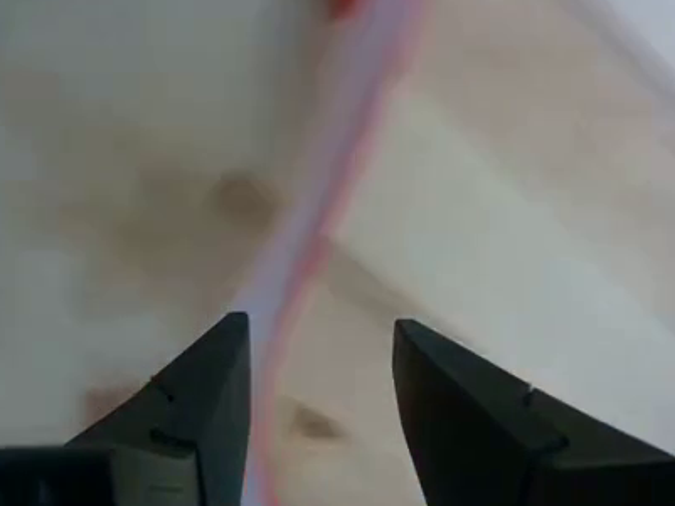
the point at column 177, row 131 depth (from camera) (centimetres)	13
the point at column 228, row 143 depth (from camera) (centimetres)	14
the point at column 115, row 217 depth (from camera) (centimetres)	13
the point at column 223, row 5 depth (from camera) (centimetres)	13
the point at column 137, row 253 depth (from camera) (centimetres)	14
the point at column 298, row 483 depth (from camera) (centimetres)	17
